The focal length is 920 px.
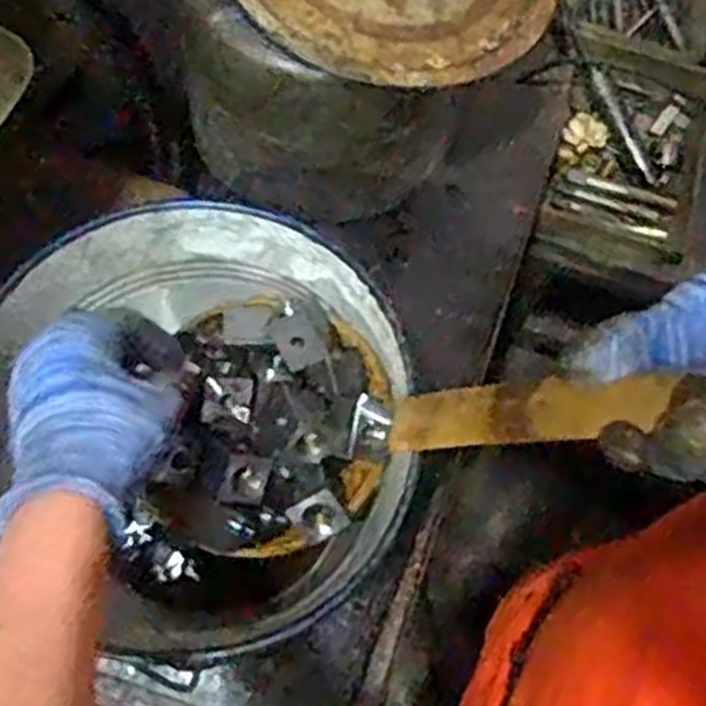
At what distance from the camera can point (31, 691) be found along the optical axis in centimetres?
31.1

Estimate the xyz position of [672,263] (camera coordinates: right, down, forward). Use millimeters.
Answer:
(360, -101, 1027)

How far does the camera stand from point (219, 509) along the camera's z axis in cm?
48.3

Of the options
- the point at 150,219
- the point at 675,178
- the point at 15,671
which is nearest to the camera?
the point at 15,671

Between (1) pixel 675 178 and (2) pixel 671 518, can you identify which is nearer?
(2) pixel 671 518

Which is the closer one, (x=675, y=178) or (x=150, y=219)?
(x=150, y=219)

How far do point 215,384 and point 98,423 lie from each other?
10.7cm

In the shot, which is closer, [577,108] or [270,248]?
[270,248]

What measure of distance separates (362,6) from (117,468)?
402mm

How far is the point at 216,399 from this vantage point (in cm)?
48.7

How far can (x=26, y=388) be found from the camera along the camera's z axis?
1.350ft

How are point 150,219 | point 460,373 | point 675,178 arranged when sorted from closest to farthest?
point 150,219 < point 460,373 < point 675,178

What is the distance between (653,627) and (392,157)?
523 mm

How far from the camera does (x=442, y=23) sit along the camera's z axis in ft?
2.12

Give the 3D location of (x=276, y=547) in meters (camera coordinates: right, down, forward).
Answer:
(-0.040, 0.102, 0.491)

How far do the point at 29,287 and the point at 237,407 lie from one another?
14.8 centimetres

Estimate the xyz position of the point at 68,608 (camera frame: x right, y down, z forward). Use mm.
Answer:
(-101, 91, 337)

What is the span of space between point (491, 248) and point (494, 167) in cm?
7.6

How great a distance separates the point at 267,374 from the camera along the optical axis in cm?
49.3

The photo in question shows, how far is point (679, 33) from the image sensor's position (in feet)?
3.60

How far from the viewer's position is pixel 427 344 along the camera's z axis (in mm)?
788

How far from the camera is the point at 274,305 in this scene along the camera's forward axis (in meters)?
0.52

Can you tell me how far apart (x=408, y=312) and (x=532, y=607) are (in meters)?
0.32
